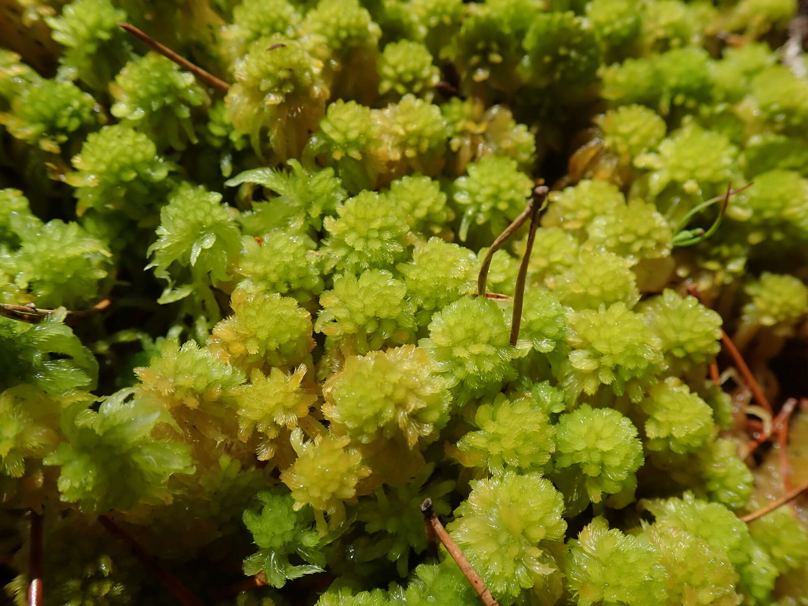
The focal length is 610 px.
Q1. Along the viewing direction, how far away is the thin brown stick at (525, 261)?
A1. Approximately 7.5cm.

